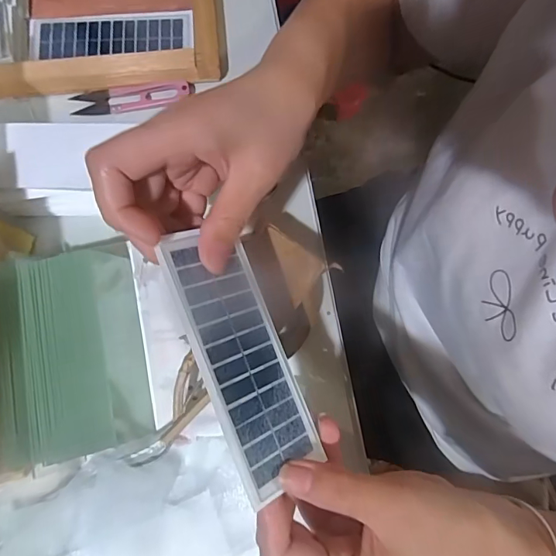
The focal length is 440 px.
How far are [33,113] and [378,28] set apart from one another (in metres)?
0.30

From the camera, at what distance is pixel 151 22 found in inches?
15.40

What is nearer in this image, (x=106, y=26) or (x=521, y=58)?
(x=521, y=58)

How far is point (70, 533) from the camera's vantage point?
0.932 feet

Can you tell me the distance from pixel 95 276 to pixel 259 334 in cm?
17.7

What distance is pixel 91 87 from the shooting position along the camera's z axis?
1.246 feet

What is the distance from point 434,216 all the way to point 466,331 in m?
0.09

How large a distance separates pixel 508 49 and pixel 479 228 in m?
0.12

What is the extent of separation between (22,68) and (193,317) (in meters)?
0.29

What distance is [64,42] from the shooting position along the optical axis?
38.8cm

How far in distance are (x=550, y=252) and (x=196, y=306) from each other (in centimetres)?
21.0

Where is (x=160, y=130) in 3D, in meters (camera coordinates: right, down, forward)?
(-0.054, -0.068, 0.202)

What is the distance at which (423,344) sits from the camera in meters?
0.42

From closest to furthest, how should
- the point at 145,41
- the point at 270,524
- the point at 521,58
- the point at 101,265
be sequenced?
the point at 270,524 < the point at 521,58 < the point at 101,265 < the point at 145,41

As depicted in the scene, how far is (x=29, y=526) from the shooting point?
0.972 ft

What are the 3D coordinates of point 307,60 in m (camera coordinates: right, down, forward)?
(0.017, -0.122, 0.247)

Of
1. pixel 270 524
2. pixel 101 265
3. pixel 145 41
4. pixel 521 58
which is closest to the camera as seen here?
pixel 270 524

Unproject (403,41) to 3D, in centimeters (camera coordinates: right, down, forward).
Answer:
(11.1, -21.0, 39.0)

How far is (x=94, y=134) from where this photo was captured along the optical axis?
0.33m

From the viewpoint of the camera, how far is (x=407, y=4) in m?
0.34

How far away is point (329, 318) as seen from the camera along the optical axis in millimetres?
343

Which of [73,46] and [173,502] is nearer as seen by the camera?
[173,502]

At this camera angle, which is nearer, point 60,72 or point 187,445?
point 187,445
